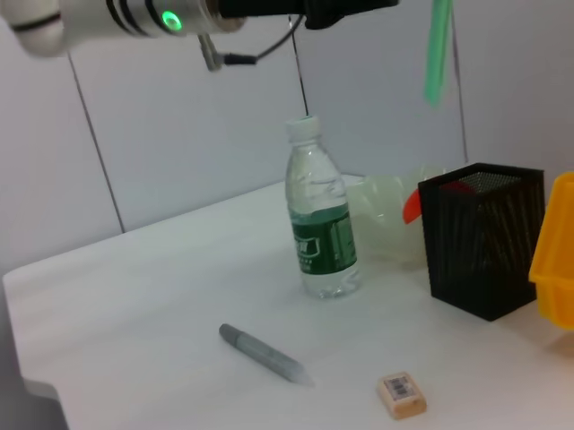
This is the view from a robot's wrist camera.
> What's nearer the camera in this picture, pixel column 375, row 47 or pixel column 343, row 124?
pixel column 375, row 47
> What's nearer the camera in this picture, pixel column 312, row 382 or pixel column 68, row 266?
pixel column 312, row 382
> What's nearer the camera in this picture, pixel column 165, row 245 or pixel column 257, row 148?
pixel column 165, row 245
> depth from camera for pixel column 181, row 55
Give it in mm.
about 939 mm
